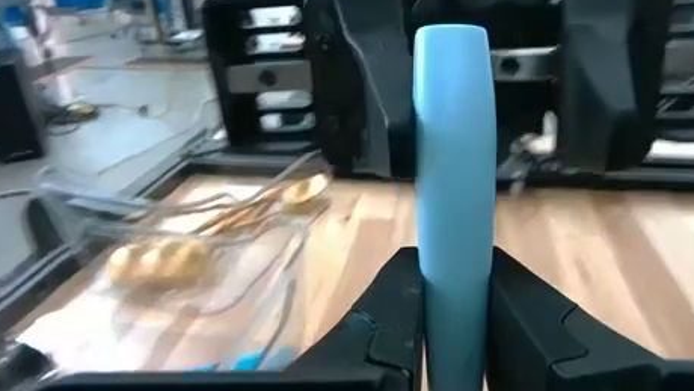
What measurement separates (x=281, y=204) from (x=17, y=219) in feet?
0.800

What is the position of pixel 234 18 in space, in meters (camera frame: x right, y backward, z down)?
(-0.038, -0.171, -0.060)

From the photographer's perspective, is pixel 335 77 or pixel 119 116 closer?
pixel 335 77

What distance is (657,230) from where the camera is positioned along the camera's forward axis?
477mm

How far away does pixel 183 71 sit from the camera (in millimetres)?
4721

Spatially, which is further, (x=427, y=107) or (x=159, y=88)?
(x=159, y=88)

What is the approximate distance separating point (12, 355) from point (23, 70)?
3.263 m

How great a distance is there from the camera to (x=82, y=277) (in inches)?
18.54

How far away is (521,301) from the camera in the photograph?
76 mm

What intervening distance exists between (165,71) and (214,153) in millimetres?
4561

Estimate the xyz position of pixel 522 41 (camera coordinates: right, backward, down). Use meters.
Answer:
(0.059, -0.156, -0.051)

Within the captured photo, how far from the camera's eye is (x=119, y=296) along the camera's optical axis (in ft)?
1.453

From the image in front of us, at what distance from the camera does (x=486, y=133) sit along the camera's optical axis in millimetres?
82

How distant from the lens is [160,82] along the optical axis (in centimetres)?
457.4

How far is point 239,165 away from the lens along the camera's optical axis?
25.91 inches

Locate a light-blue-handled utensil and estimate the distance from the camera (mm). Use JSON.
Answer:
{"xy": [453, 215], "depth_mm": 84}

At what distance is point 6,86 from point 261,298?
3252 mm
